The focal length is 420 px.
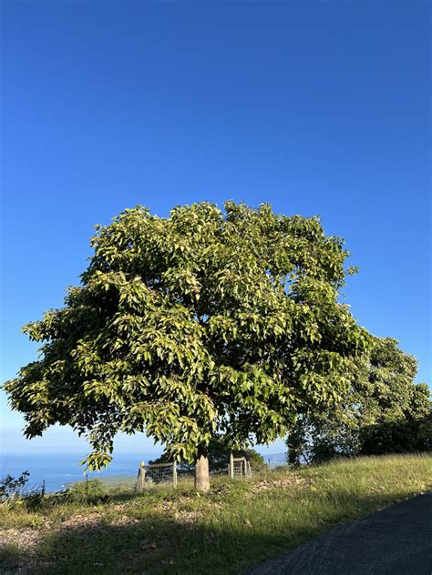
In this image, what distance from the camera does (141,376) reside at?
401 inches

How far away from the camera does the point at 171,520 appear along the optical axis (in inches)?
363

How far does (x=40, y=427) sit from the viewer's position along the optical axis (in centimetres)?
1262

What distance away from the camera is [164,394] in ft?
33.7

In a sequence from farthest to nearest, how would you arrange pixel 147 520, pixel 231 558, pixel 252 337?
pixel 252 337, pixel 147 520, pixel 231 558

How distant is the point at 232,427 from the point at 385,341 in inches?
801

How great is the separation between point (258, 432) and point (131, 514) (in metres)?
3.75

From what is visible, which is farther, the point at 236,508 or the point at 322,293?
the point at 322,293

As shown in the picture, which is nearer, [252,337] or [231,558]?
[231,558]

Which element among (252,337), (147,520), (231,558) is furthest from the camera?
(252,337)

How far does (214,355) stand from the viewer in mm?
11836

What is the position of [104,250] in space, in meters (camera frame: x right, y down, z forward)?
(-3.13, -1.03, 11.80)

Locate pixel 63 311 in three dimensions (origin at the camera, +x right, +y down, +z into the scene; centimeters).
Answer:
(-477, 75, 1316)

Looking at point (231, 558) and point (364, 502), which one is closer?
point (231, 558)

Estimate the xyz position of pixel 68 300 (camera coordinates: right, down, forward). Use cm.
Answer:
(-486, 44, 1392)

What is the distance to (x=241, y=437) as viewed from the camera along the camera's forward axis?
11.6 meters

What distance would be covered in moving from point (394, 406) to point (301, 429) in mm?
6049

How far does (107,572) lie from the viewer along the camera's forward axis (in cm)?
636

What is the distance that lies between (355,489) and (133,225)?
961cm

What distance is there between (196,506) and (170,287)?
555 cm

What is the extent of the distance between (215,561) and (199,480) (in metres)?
7.27

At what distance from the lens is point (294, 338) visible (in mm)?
12047

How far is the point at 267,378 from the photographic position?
11023mm
